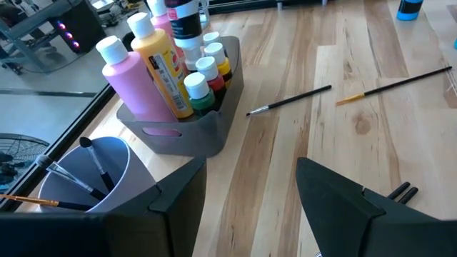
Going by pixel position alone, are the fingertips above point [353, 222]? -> Yes
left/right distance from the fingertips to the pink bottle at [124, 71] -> Left by 0.131 m
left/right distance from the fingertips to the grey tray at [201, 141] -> Left by 0.048 m
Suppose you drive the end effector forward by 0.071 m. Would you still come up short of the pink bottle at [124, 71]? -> Yes
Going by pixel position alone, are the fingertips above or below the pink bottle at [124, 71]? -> Below
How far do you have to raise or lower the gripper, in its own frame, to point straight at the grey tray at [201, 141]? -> Down by 0.060 m
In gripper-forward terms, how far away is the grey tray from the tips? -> 0.179 m
